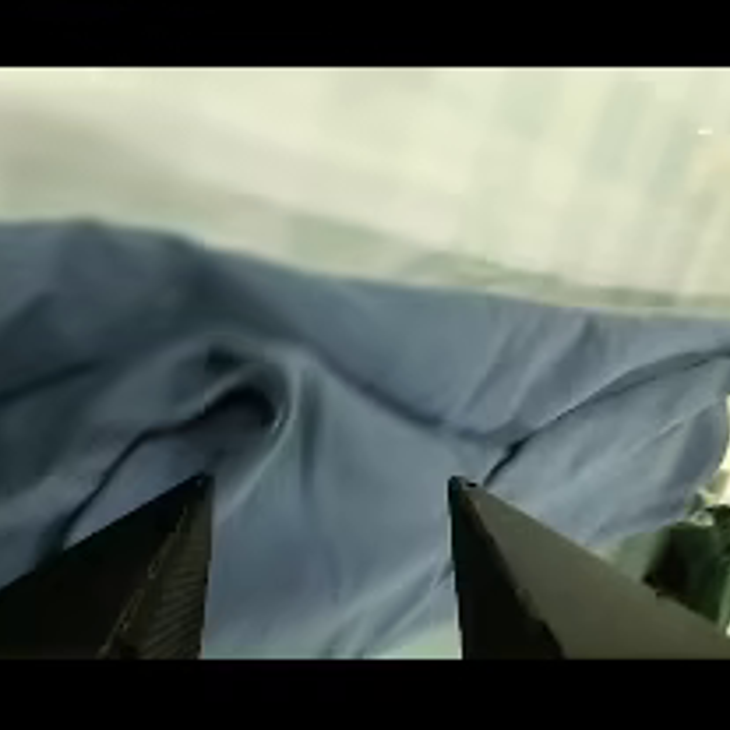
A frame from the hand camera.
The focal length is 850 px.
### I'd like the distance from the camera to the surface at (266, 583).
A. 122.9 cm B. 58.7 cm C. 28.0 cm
C. 28.0 cm

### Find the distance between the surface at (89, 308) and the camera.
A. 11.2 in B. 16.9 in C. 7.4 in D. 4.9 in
C. 7.4 in

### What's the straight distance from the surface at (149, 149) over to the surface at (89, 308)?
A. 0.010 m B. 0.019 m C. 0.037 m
C. 0.037 m

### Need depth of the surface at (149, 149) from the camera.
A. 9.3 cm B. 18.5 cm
B. 18.5 cm

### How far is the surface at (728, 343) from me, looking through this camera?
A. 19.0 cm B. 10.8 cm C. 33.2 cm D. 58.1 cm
D. 58.1 cm

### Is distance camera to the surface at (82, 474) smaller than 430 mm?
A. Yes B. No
A. Yes

